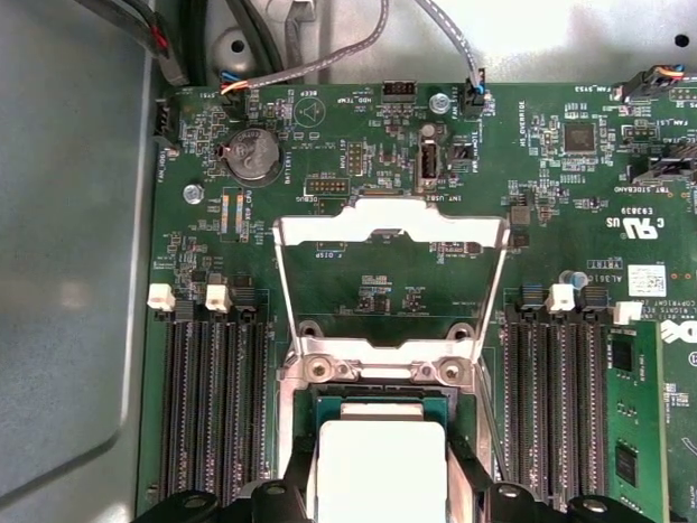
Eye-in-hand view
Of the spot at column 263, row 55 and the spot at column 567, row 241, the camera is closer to the spot at column 567, row 241.
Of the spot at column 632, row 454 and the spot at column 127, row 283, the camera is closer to the spot at column 632, row 454.
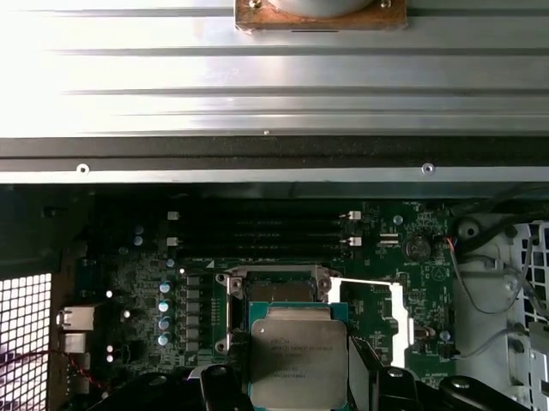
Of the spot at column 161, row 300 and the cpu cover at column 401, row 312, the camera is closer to the cpu cover at column 401, row 312.
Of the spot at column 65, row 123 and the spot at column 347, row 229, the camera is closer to the spot at column 347, row 229.
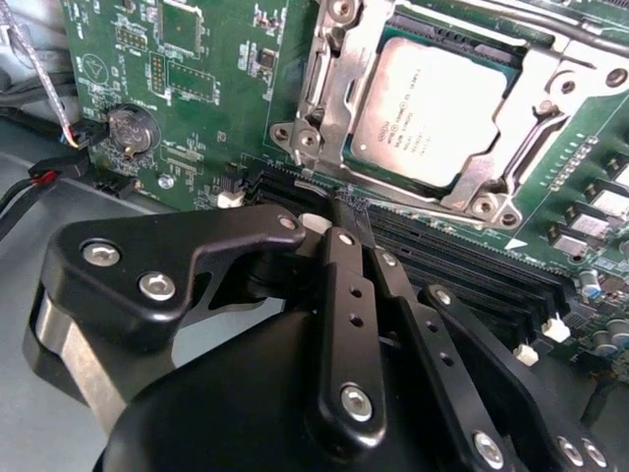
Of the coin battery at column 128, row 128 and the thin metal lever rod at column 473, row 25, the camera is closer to the thin metal lever rod.
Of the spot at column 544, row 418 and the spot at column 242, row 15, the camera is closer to the spot at column 544, row 418.
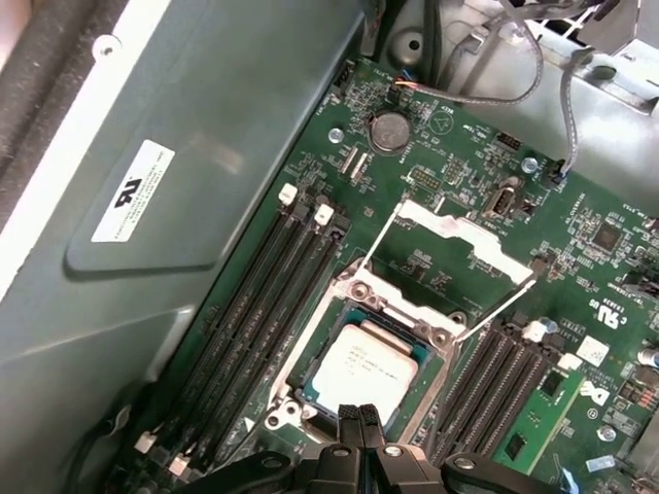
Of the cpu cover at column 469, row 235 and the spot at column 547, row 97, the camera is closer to the cpu cover at column 469, row 235.
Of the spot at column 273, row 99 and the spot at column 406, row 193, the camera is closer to the spot at column 273, row 99.
